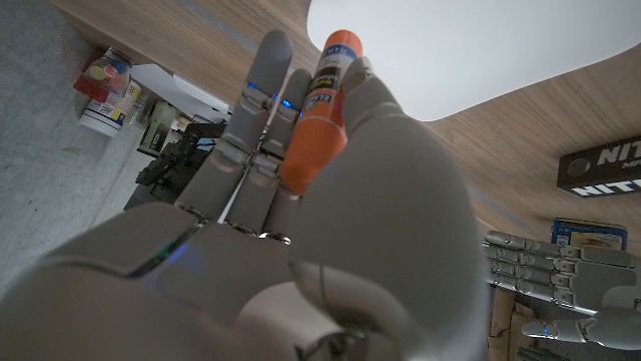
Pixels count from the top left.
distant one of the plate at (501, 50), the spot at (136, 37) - the spot at (136, 37)
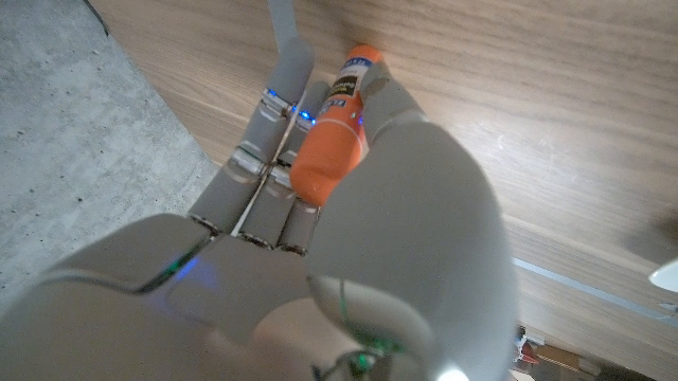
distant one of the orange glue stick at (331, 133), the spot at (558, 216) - the spot at (558, 216)
